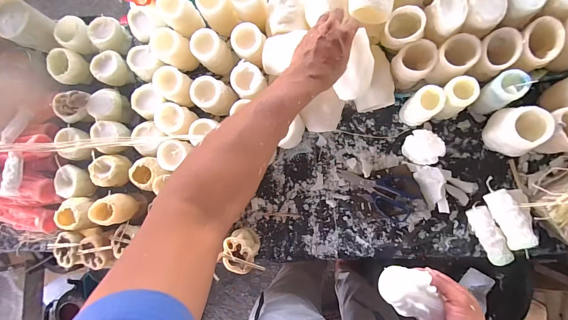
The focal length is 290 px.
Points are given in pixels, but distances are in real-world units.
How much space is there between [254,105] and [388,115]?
35.9 centimetres

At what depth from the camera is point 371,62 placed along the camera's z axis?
1.714ft

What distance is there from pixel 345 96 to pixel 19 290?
1495 millimetres

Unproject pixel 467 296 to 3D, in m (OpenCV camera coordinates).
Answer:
(0.268, 0.200, 0.427)

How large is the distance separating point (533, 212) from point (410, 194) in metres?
0.209

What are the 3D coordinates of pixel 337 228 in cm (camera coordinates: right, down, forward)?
(11.2, 14.2, 60.6)

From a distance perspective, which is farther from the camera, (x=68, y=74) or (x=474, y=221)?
(x=68, y=74)

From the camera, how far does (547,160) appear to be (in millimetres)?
551

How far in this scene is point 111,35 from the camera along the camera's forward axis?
2.123 feet

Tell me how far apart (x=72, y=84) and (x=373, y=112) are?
698mm

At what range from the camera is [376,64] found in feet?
1.781

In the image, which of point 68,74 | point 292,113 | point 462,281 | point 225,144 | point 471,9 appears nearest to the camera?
point 225,144

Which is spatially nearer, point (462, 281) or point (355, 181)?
point (355, 181)

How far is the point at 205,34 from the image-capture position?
562mm

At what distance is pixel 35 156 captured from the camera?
668mm

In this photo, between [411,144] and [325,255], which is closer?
[411,144]

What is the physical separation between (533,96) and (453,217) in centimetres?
28.2

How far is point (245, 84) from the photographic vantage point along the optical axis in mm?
546

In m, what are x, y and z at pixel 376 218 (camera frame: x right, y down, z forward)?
(0.189, 0.120, 0.595)

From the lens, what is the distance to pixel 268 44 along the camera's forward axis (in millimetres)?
549

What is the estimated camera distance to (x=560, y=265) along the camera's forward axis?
0.891 m

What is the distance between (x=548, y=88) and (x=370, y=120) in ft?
1.071

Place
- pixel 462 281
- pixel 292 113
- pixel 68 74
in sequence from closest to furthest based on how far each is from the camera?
pixel 292 113 < pixel 68 74 < pixel 462 281
